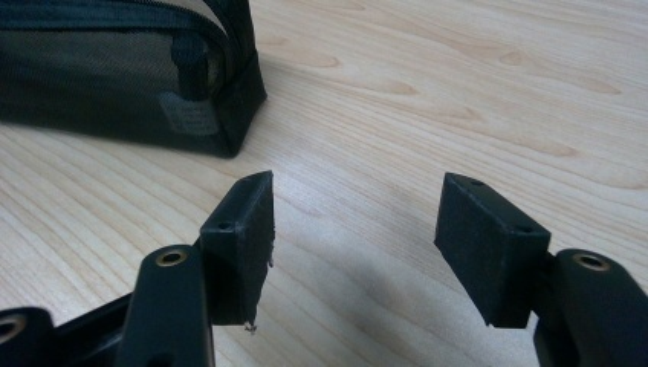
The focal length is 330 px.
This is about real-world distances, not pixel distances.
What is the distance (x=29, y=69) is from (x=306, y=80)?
12.5 cm

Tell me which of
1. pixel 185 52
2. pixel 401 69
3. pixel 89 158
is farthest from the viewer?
pixel 401 69

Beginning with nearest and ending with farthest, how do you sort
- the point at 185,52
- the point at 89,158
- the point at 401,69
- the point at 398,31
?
1. the point at 185,52
2. the point at 89,158
3. the point at 401,69
4. the point at 398,31

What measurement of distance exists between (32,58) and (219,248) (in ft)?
0.388

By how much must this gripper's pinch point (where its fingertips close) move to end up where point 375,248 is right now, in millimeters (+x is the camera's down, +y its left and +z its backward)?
(20, -12, -24)

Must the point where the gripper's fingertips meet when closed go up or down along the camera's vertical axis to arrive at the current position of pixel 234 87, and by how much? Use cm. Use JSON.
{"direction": "up", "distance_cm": 4.9}

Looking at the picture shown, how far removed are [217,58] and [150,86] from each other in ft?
0.090

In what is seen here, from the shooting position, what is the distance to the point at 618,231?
0.447ft

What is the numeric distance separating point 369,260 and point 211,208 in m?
0.073

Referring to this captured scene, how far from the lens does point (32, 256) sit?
5.47 inches

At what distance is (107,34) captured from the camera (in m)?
0.112

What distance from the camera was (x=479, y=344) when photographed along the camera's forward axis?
0.376ft

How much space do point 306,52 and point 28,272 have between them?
0.588 feet

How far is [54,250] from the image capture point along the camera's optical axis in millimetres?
140

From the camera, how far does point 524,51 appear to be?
205mm

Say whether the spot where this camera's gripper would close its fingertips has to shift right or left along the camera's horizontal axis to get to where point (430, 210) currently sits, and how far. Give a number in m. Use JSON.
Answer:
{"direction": "right", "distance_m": 0.038}

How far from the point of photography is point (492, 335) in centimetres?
11.6

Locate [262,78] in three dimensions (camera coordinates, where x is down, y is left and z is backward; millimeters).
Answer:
(-58, 34, -185)

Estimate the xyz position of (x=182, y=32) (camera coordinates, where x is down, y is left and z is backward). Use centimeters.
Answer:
(-5.3, 4.9, -11.6)

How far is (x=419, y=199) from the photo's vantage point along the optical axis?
148mm

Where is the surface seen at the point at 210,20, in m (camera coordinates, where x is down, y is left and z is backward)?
(-0.062, 0.043, -0.126)

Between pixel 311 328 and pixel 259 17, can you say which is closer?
pixel 311 328

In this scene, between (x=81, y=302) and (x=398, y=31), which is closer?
(x=81, y=302)

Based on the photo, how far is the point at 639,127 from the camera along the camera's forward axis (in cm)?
16.7

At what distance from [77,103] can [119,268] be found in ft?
0.239

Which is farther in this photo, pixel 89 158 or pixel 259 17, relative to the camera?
pixel 259 17

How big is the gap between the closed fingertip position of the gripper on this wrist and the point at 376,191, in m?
0.042
